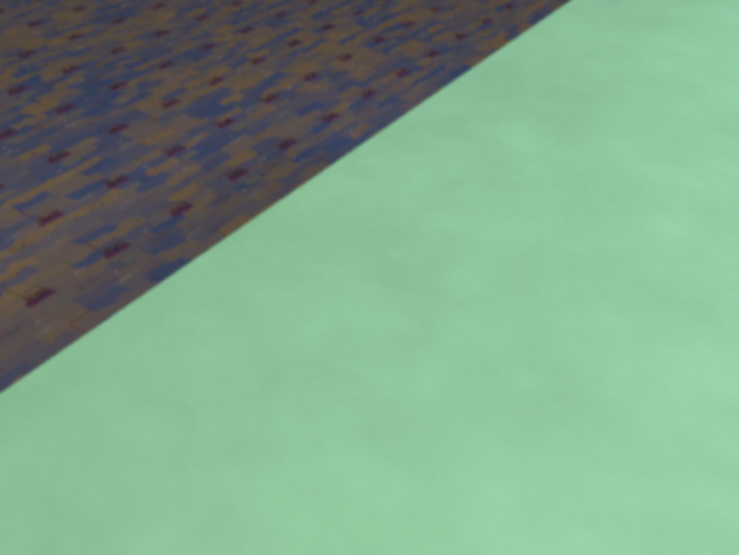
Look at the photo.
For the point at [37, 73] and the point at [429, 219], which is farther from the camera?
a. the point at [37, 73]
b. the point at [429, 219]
a
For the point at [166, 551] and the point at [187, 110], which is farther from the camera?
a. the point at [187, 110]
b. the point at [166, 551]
a
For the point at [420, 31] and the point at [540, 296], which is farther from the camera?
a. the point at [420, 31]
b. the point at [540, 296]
a
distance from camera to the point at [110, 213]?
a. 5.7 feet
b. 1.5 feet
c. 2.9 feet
a
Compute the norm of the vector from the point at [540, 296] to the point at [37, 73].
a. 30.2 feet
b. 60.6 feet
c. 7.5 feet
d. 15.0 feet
c
